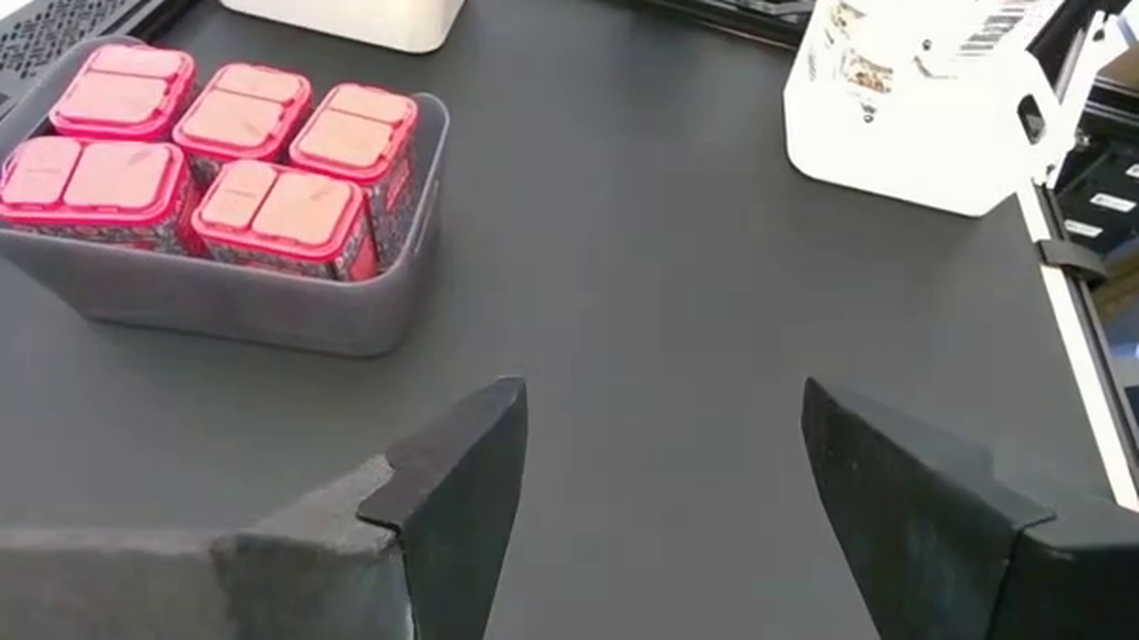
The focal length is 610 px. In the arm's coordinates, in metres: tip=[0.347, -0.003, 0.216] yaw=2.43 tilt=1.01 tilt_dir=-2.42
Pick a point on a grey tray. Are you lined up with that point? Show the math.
Grey tray: at (282, 310)
Spot straight below the gripper: (533, 631)
Error right in the image ≈ -0.136 m
Error up in the image ≈ 0.127 m
Image right, in the arm's axes = (cos(yaw), sin(yaw)) = (cos(2.43), sin(2.43)) = (-0.757, 0.653)
Image up, in the arm's axes = (-sin(yaw), cos(yaw)) = (-0.653, -0.757)
Move = error right × image right + error up × image up = -0.136 × (-0.757, 0.653) + 0.127 × (-0.653, -0.757) = (0.020, -0.185) m
New position = tip + move = (0.347, -0.003) + (0.020, -0.185) = (0.367, -0.188) m
Distance to move = √(0.020² + (-0.185)²) = 0.186 m
Lined up (within 0.02 m)? 0.186 ≥ 0.02, so no
